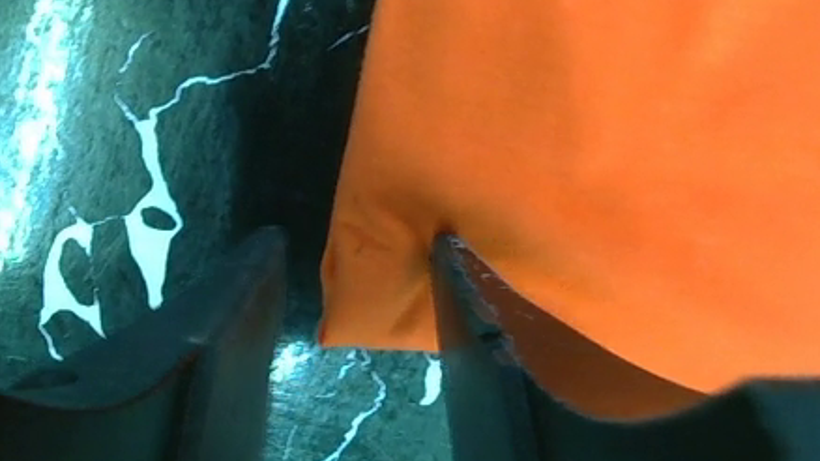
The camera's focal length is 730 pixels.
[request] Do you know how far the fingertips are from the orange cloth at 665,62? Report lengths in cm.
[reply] 7.1 cm
